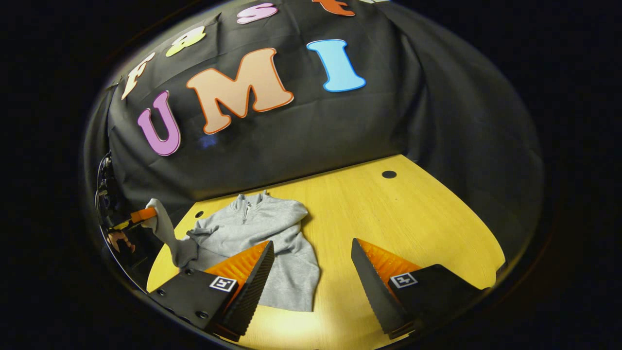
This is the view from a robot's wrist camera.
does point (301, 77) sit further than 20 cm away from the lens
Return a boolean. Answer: true
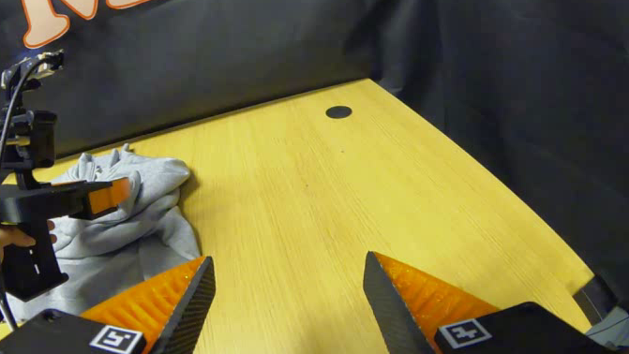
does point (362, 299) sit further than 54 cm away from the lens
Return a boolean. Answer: false
